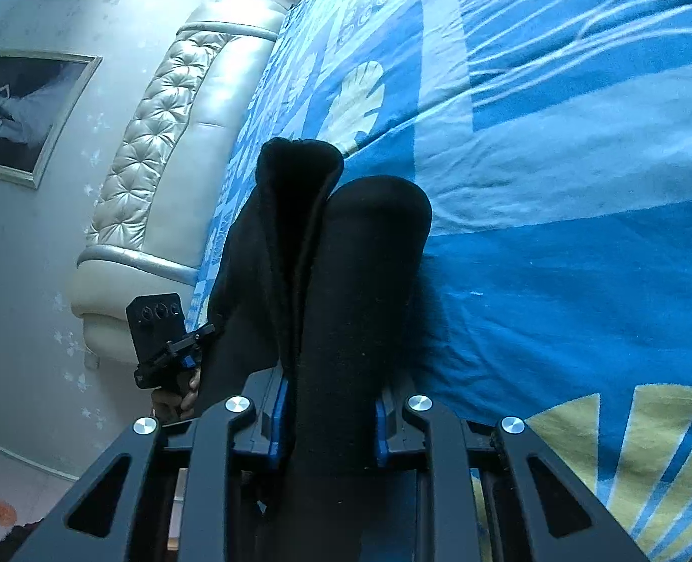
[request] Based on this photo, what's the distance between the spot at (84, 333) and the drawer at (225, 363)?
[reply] can't see any drawer
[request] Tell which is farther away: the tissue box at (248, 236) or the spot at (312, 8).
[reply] tissue box not found
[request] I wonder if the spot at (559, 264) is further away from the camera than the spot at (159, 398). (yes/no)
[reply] no
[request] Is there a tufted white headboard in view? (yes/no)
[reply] yes
